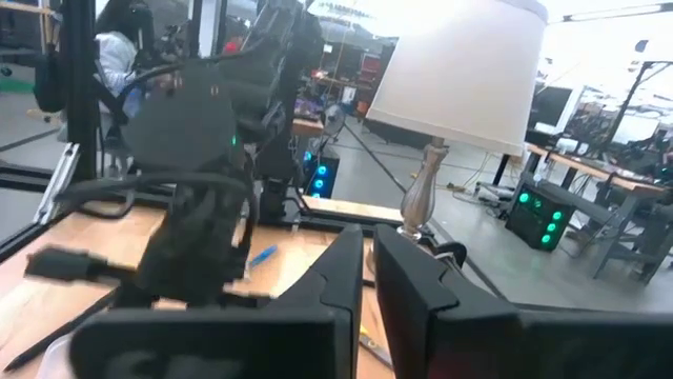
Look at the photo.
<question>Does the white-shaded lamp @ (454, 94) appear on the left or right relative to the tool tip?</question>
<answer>Right.</answer>
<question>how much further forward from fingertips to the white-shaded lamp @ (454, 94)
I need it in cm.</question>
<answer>41.7 centimeters.</answer>
